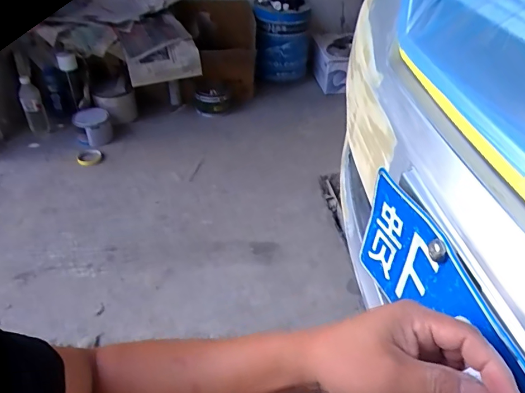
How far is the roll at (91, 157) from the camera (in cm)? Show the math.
Endpoints: (76, 159), (103, 155)
Physical size: about 9.4 cm
Size in pixels = sqrt((103 - 76)^2 + (159 - 155)^2) = 27 px
Focal length: about 420 px
Depth = focal length * physical size / size in pixels = 420 * 9.4 / 27 = 146.2 cm
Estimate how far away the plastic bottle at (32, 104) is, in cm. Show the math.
Endpoints: (23, 75), (41, 132)
Physical size: about 21.5 cm
Size in pixels = sqrt((41 - 23)^2 + (132 - 75)^2) = 60 px
Depth = focal length * physical size / size in pixels = 420 * 21.5 / 60 = 150.5 cm
